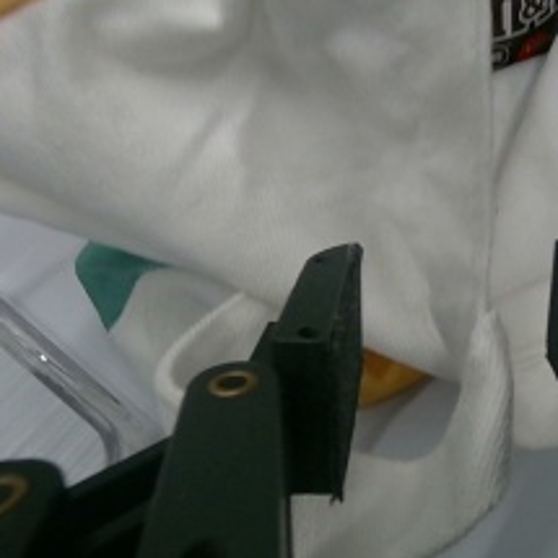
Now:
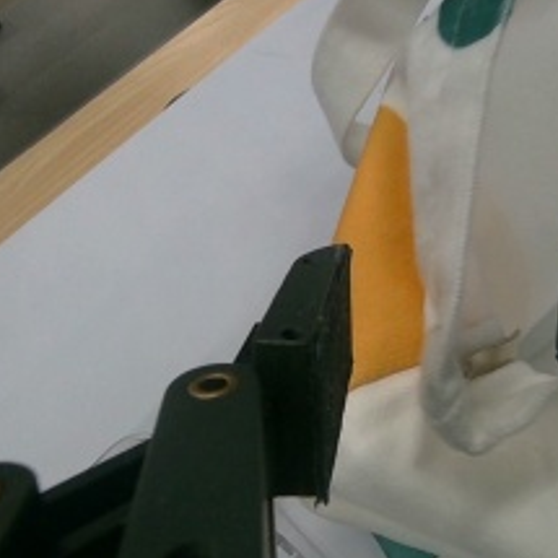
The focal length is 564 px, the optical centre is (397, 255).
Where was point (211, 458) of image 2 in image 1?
on the gripper
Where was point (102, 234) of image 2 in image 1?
out of view
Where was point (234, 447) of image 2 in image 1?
on the gripper
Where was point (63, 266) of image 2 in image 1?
out of view
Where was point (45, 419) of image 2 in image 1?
out of view
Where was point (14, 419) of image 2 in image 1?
out of view
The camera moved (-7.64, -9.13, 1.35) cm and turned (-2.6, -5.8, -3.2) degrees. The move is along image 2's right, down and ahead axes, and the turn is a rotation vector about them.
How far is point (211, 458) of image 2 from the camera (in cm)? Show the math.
Match in image 1: it moves with the camera, so can't triangulate
Estimated depth ≈ 5.6 cm
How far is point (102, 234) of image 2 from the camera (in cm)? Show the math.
Match in image 1: out of view, so can't triangulate
Estimated depth ≈ 30.1 cm
